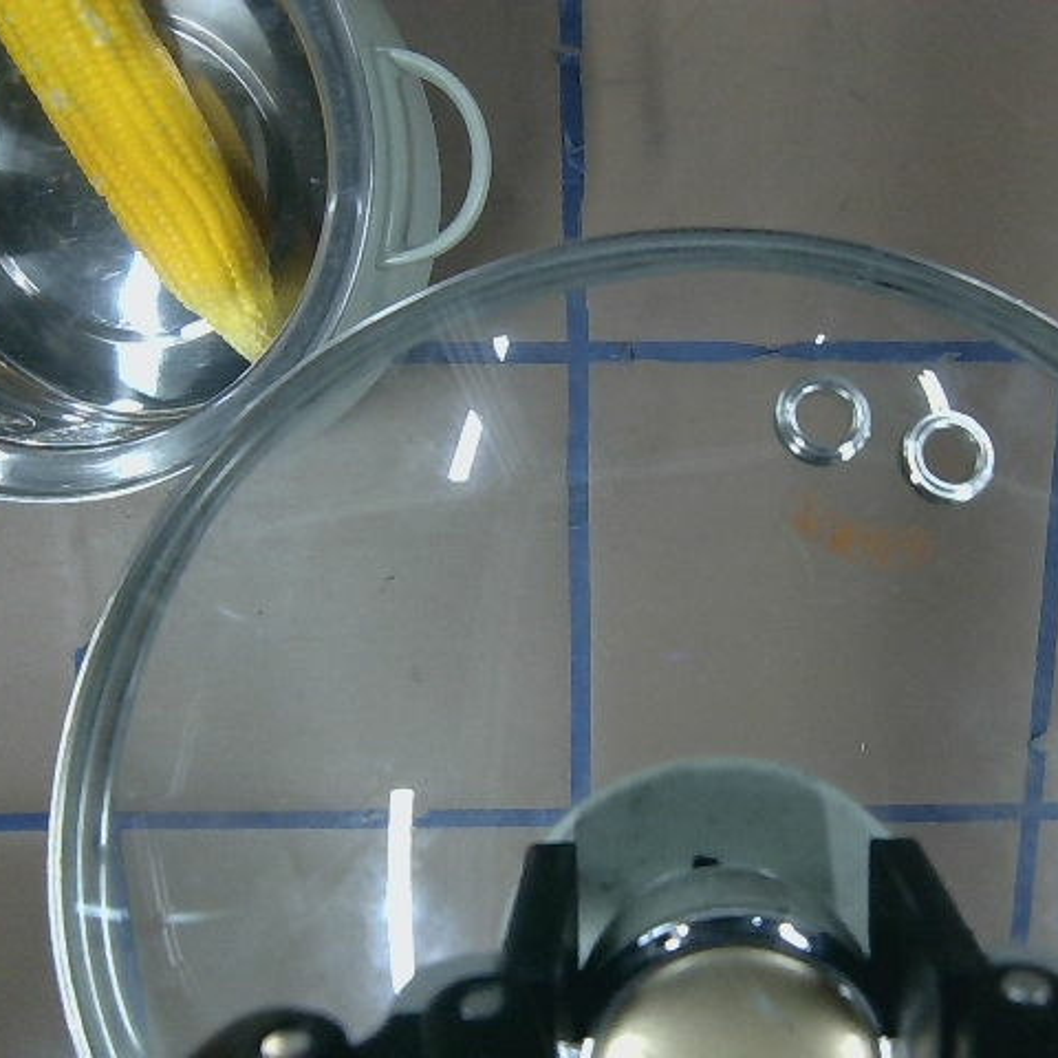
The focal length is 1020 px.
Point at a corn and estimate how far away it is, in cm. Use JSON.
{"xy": [95, 65], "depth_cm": 36.4}
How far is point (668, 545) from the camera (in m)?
0.498
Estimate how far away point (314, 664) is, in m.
0.415
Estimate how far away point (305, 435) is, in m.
0.196
